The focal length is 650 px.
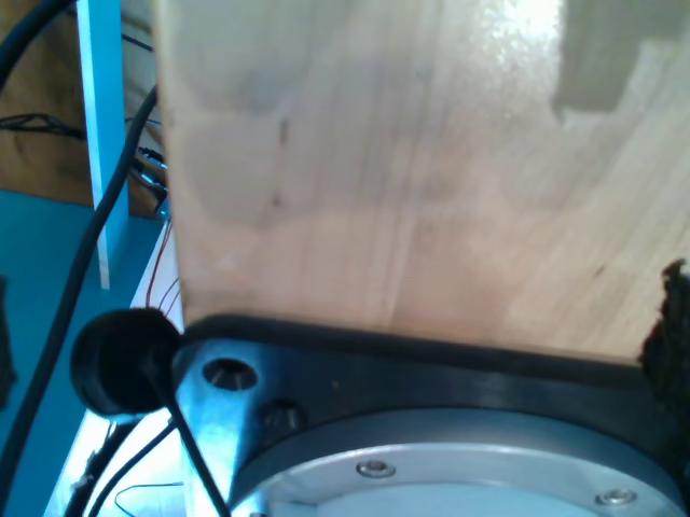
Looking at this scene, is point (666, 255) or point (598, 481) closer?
point (666, 255)

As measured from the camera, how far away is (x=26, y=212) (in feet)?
3.570

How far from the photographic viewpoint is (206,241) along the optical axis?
121 millimetres

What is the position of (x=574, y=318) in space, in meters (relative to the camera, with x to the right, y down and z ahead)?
(0.045, 0.011, 0.129)

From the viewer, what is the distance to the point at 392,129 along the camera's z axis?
0.336ft

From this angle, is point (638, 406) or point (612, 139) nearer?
point (612, 139)

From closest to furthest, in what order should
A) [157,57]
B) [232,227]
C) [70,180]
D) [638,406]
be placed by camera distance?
[157,57] < [232,227] < [638,406] < [70,180]

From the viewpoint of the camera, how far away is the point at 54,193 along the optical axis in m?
1.072

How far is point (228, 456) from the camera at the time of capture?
0.530ft

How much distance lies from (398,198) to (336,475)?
68mm

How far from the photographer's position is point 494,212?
0.112m

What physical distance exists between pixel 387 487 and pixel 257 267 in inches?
2.29

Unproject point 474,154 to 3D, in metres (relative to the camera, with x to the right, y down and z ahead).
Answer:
(0.021, -0.017, 0.105)

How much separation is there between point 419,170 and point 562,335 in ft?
0.166

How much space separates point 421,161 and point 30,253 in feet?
3.521

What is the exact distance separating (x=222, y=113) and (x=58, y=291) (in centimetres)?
101.8

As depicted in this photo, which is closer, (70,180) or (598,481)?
(598,481)

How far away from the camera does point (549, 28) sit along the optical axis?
0.296 ft

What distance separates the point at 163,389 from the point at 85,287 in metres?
0.961

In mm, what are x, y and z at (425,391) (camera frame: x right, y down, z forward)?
(18, 27, 139)

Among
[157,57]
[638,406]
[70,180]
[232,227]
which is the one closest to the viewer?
[157,57]

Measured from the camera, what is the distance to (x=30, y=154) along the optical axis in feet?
3.330

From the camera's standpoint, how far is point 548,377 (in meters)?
0.136
